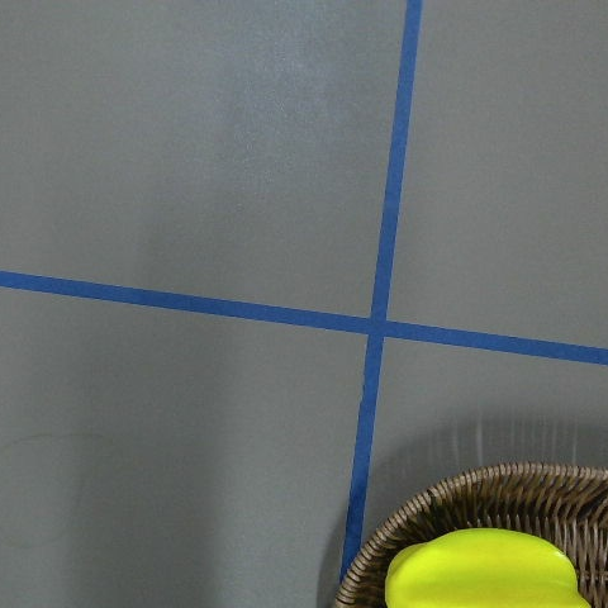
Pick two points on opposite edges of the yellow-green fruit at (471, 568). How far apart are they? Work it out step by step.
True span ~ 9.7 cm
Edge pixels: (389, 568), (573, 568)
Apparent span = 573 - 389 = 184 px
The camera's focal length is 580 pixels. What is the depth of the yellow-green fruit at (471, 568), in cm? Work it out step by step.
Depth = focal length * true span / apparent span = 580 * 9.7 / 184 = 30.6 cm
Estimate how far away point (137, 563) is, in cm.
35.9
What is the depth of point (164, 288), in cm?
37.4
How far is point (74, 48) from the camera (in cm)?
38.9
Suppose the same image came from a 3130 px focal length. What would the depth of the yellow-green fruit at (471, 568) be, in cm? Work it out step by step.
Depth = focal length * true span / apparent span = 3130 * 9.7 / 184 = 165.0 cm
